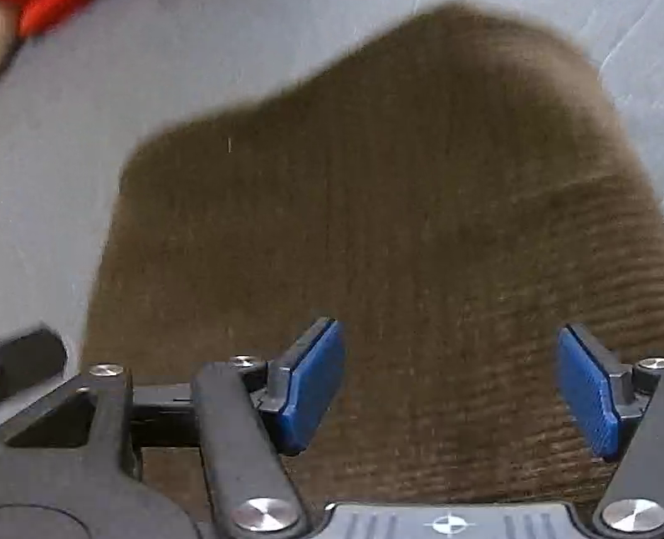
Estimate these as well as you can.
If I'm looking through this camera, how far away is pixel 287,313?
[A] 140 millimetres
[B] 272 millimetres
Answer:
B
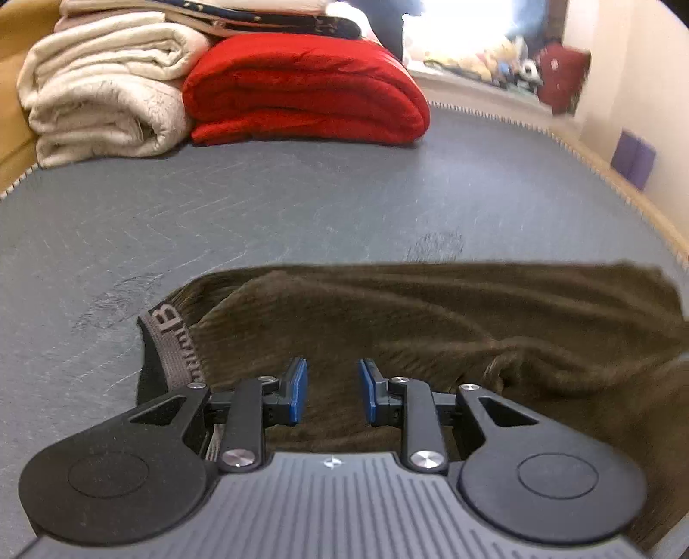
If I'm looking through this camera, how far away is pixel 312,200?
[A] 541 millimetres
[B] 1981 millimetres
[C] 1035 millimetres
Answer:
A
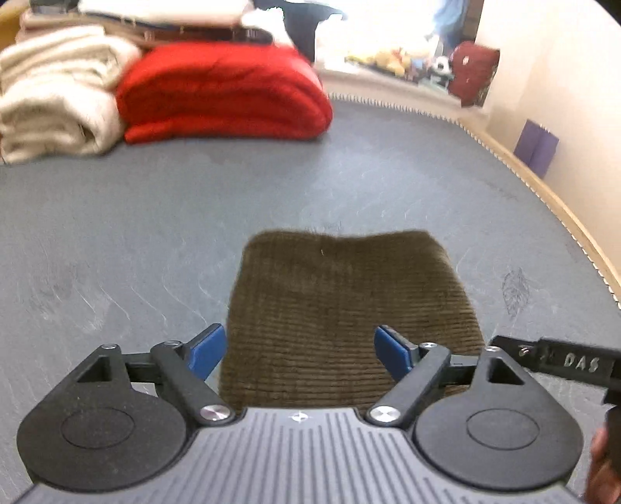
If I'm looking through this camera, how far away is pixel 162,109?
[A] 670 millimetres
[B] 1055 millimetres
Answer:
A
